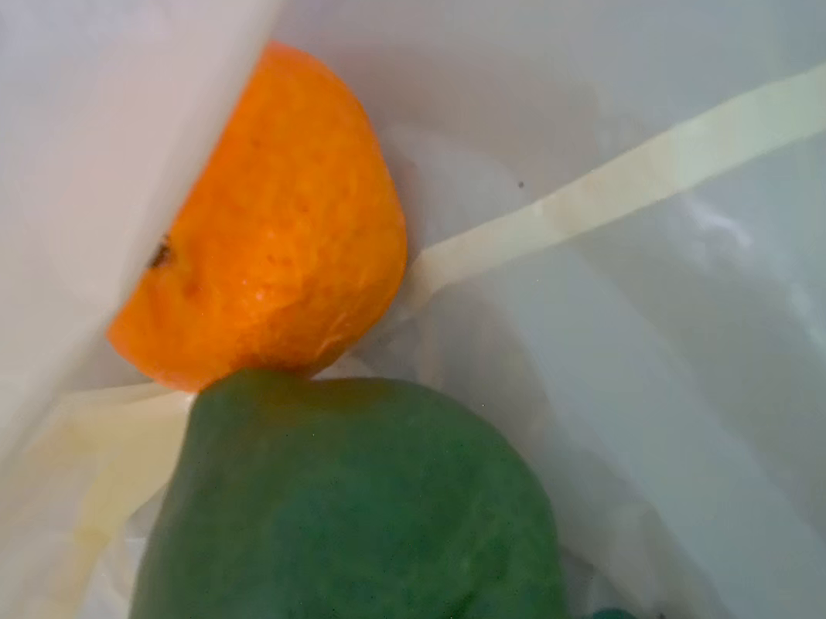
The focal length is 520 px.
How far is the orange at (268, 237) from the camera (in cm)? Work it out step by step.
Actual size ≈ 3.8 cm
Edges: (189, 194), (389, 305)
Size in pixels = √((389 − 189)² + (305 − 194)²) = 229 px
Distance = focal length × actual size / size in pixels = 520 × 3.8 / 229 = 8.6 cm
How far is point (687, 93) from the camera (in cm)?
8.6
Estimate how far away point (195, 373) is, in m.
0.09
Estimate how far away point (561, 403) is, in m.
0.10
